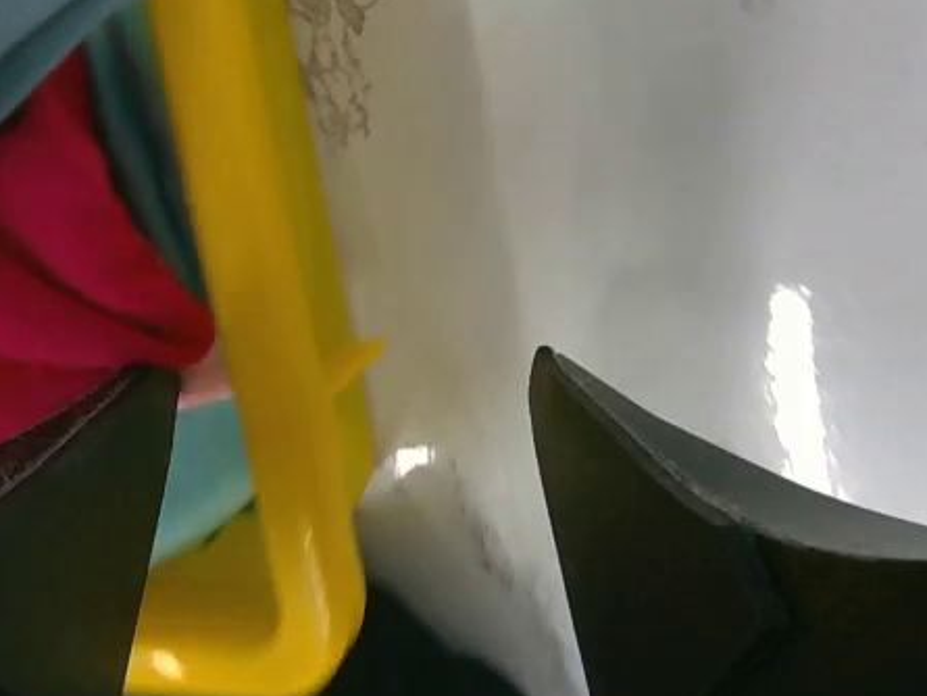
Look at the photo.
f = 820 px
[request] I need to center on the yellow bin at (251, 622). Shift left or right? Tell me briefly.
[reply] Easy: left.
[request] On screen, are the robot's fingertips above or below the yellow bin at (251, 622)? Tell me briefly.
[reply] In the frame, the robot's fingertips are above the yellow bin at (251, 622).
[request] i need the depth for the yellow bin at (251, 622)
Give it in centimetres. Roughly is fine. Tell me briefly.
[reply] The yellow bin at (251, 622) sits about 15 centimetres away.
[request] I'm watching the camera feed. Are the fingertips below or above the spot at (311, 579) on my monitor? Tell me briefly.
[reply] The fingertips appear above the spot at (311, 579) in the picture.
